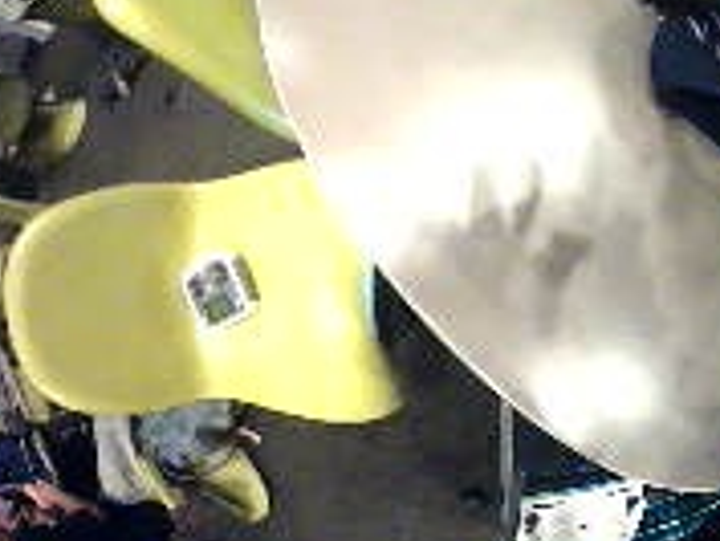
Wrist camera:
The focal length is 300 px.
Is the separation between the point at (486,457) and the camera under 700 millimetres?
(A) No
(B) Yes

(A)

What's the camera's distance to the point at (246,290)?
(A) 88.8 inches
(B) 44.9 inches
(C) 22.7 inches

(C)

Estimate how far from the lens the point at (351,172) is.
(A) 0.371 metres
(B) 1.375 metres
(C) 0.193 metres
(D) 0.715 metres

(C)

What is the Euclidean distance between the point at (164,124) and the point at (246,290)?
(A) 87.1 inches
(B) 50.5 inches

(B)

